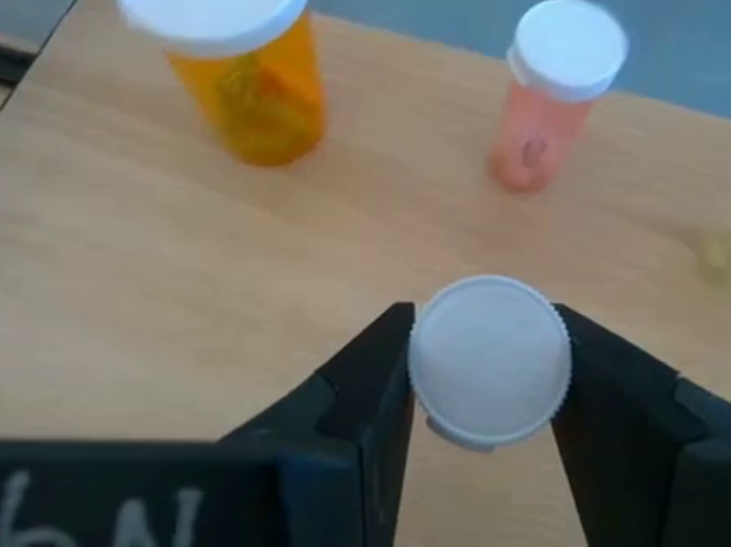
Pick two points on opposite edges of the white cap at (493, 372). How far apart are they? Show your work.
Real size ≈ 2.7 cm
Edge pixels: (464, 278), (515, 441)
Size in the image = √((515 - 464)² + (441 - 278)²) = 171 px
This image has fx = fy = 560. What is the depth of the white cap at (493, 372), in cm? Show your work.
Depth = focal length · real size / size in the image = 560 · 2.7 / 171 = 8.8 cm
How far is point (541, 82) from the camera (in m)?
0.13
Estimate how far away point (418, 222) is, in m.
0.18
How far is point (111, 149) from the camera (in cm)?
18.2
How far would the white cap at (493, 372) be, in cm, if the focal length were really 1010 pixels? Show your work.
Depth = focal length · real size / size in the image = 1010 · 2.7 / 171 = 15.9 cm
